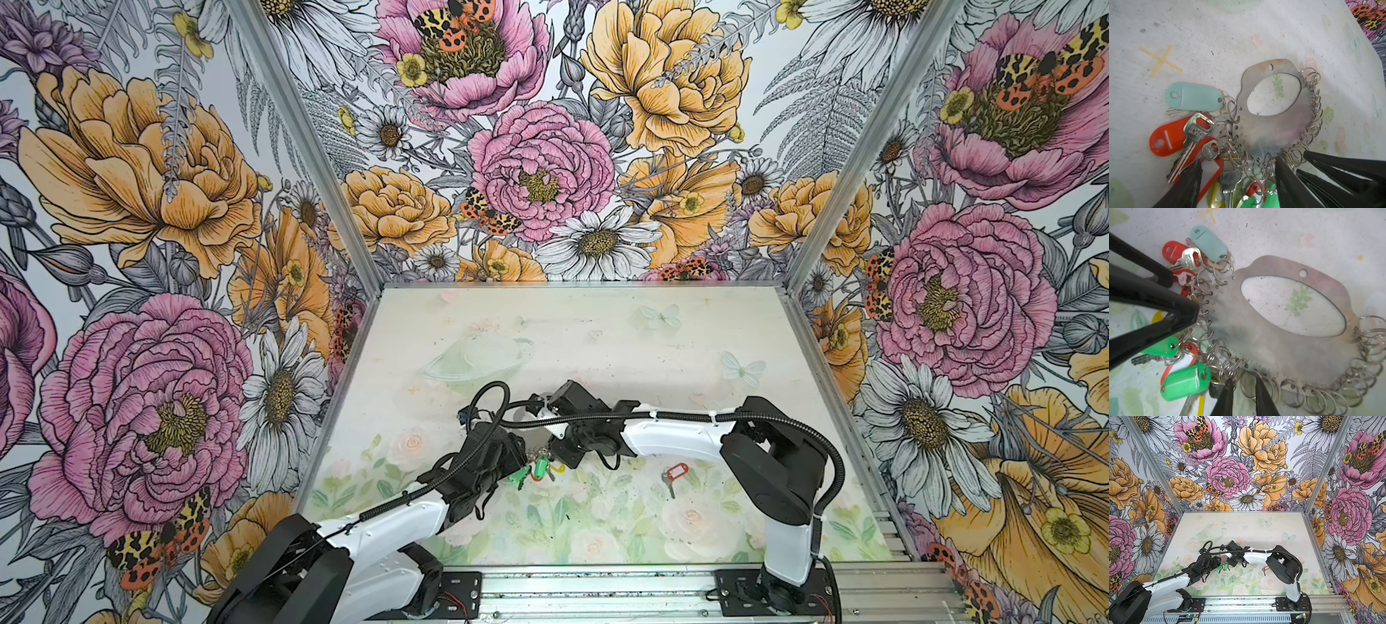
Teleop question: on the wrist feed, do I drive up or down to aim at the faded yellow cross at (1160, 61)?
Up
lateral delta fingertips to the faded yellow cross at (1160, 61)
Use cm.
6.4 centimeters left
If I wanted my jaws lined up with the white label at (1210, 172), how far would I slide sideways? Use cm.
2.4 centimeters left
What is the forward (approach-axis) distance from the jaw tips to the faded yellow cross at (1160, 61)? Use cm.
4.1 centimeters
